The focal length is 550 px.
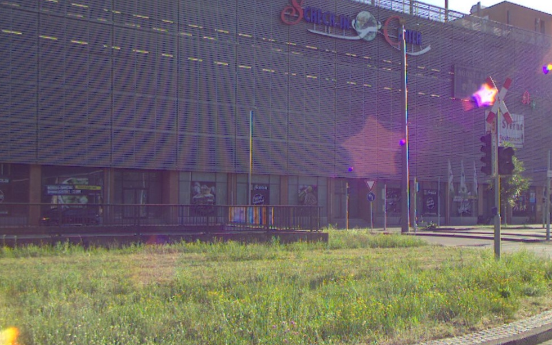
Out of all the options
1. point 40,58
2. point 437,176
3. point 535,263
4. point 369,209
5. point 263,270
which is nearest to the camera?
point 263,270

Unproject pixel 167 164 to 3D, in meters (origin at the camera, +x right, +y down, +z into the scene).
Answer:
(-9.01, -0.62, 46.36)

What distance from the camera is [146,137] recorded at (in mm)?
45656

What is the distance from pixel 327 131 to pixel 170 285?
46.5 meters

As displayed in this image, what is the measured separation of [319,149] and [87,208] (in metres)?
37.5

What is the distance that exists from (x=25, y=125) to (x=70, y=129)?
312cm

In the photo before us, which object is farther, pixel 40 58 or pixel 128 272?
pixel 40 58

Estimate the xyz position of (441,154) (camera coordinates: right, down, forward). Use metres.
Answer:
(18.82, -1.94, 62.42)

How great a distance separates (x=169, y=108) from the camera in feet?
153

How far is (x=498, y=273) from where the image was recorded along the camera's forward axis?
34.1ft

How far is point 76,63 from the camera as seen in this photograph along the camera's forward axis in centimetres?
4318

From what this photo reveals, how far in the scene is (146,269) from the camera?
39.0 ft

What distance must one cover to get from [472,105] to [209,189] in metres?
34.3

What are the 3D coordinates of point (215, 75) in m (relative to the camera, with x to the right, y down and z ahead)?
(-5.27, -8.16, 49.35)

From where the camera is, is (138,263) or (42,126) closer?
(138,263)

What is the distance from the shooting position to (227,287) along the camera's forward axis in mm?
8814

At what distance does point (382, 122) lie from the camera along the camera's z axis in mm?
57955

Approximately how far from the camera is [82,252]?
1529cm

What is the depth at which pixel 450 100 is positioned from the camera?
208ft

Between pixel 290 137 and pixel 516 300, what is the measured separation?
146ft

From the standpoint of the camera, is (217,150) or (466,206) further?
(466,206)

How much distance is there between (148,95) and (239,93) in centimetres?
840

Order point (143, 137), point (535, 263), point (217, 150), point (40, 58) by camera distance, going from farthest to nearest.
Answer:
point (217, 150), point (143, 137), point (40, 58), point (535, 263)
